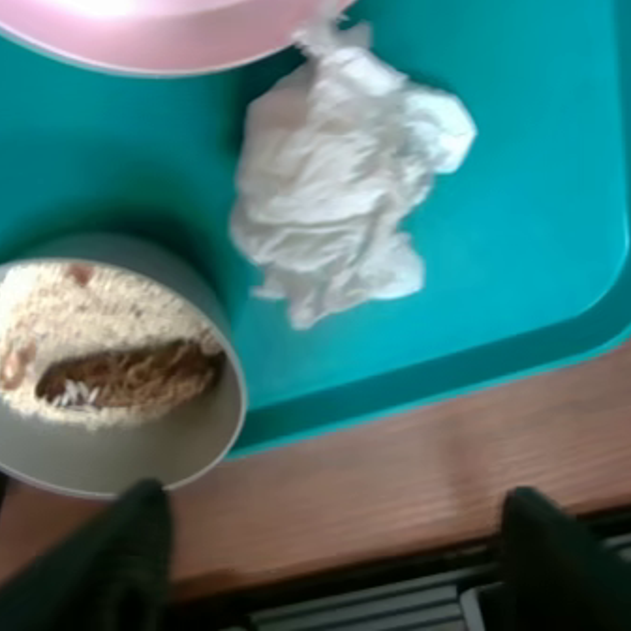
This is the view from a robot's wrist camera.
Tell me the gap between the fingertips and the pale pink bowl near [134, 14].
Options: 8.3 centimetres | 16.7 centimetres | 33.7 centimetres

16.7 centimetres

Tell me the gap between the fingertips and the white tissue.
Options: 17.4 centimetres | 11.9 centimetres

11.9 centimetres

